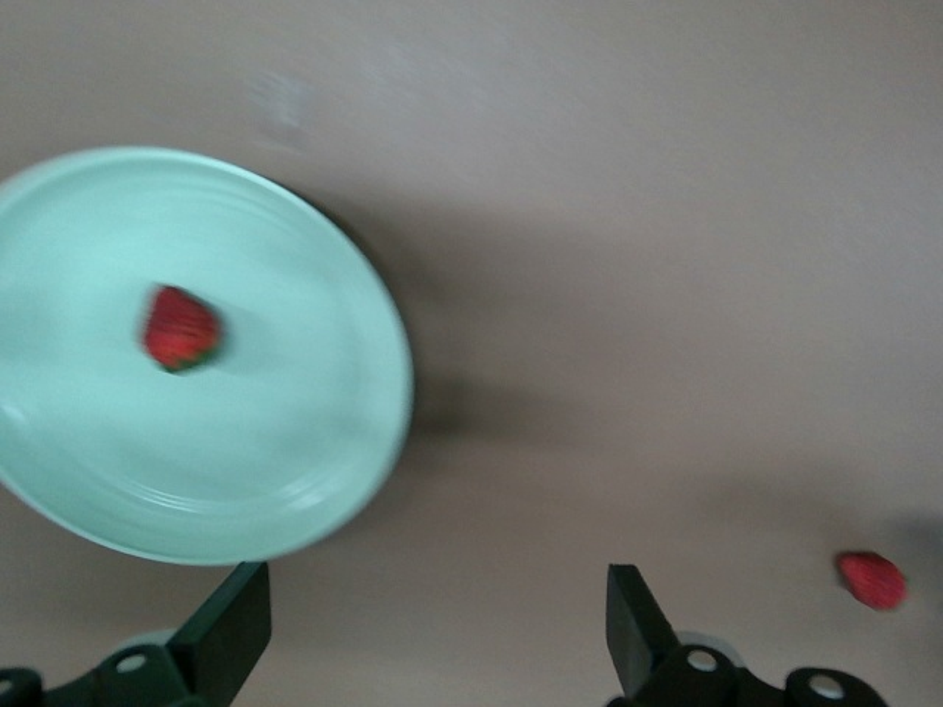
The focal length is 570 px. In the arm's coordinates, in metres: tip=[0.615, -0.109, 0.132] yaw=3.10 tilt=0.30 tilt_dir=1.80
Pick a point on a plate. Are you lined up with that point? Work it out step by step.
Plate: at (295, 442)
Spot straight below the gripper: (432, 381)
Error right in the image ≈ -0.072 m
Error up in the image ≈ -0.027 m
Image right, in the arm's axes = (cos(yaw), sin(yaw)) = (cos(3.10), sin(3.10)) = (-0.999, 0.042)
Image up, in the arm's axes = (-sin(yaw), cos(yaw)) = (-0.042, -0.999)
Move = error right * image right + error up * image up = -0.072 * (-0.999, 0.042) + (-0.027) * (-0.042, -0.999) = (0.073, 0.024) m
Target = tip + move = (0.615, -0.109) + (0.073, 0.024) = (0.688, -0.085) m
Distance to move = sqrt(0.073^2 + 0.024^2) = 0.077 m
Lined up (within 0.02 m)? 0.077 >= 0.02, so no
